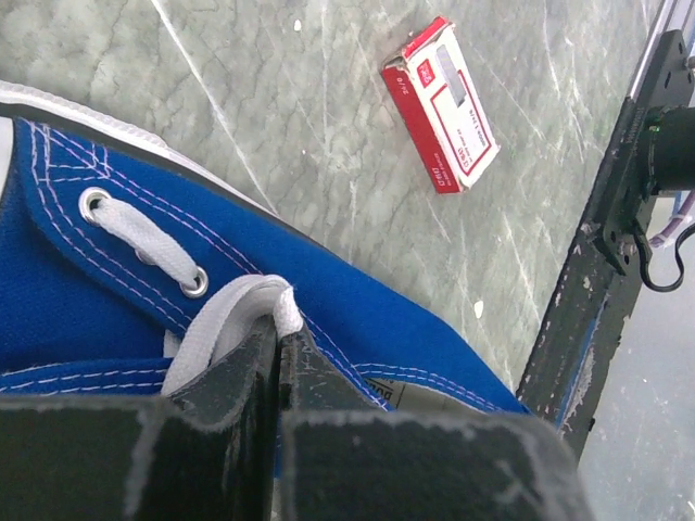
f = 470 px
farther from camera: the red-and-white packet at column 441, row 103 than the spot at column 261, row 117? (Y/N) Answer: Y
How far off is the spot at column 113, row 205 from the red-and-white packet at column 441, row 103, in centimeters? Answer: 15.7 centimeters
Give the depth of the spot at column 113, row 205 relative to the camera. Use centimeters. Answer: 10.9 centimeters
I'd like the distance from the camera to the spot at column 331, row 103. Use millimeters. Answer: 195 millimeters
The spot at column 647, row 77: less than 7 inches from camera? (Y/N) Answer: N
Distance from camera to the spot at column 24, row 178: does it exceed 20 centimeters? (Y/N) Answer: N
